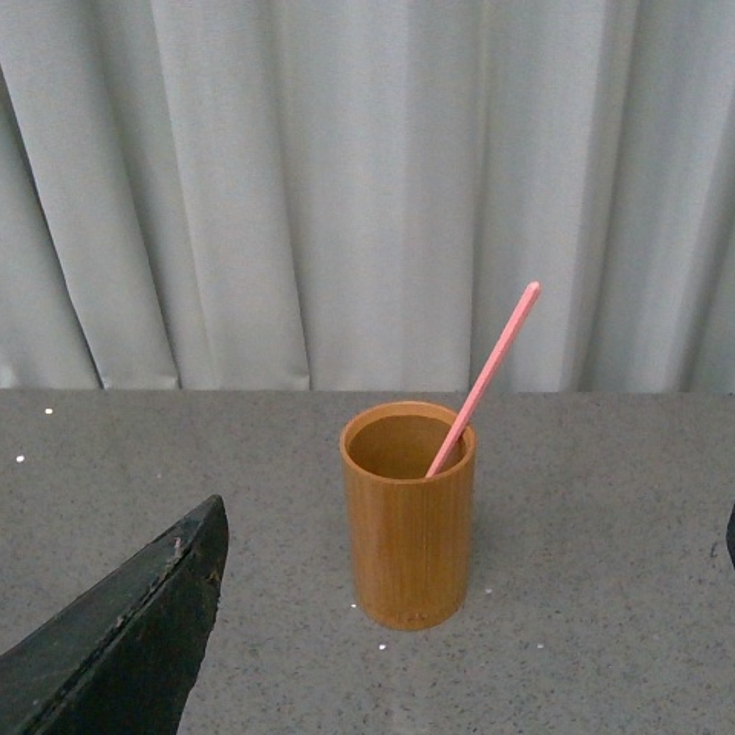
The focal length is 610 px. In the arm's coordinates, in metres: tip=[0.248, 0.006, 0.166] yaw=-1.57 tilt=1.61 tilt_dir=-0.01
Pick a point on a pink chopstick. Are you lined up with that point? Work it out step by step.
Pink chopstick: pixel (484, 375)
Where the gripper would land if lowered vertically: below the image
Error right in the image ≈ 0.031 m
Error up in the image ≈ 0.250 m
Image right, in the arm's axes = (cos(yaw), sin(yaw)) = (cos(-1.57), sin(-1.57)) = (0.001, -1.000)
Image up, in the arm's axes = (-sin(yaw), cos(yaw)) = (1.000, 0.001)
Move = error right × image right + error up × image up = 0.031 × (0.001, -1.000) + 0.250 × (1.000, 0.001) = (0.250, -0.031) m
Goal = tip + move = (0.248, 0.006) + (0.250, -0.031) = (0.498, -0.025) m
Length of the move = √(0.250² + (-0.031)²) = 0.252 m
Lined up (within 0.02 m)? 0.252 ≥ 0.02, so no
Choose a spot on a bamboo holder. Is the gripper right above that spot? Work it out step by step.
Bamboo holder: pixel (408, 536)
Where the gripper would land if lowered vertically: below the image
Error right in the image ≈ -0.018 m
Error up in the image ≈ 0.193 m
Image right, in the arm's axes = (cos(yaw), sin(yaw)) = (cos(-1.57), sin(-1.57)) = (0.001, -1.000)
Image up, in the arm's axes = (-sin(yaw), cos(yaw)) = (1.000, 0.001)
Move = error right × image right + error up × image up = -0.018 × (0.001, -1.000) + 0.193 × (1.000, 0.001) = (0.193, 0.018) m
Goal = tip + move = (0.248, 0.006) + (0.193, 0.018) = (0.441, 0.024) m
Length of the move = √(0.193² + 0.018²) = 0.194 m
Lined up (within 0.02 m)? 0.194 ≥ 0.02, so no
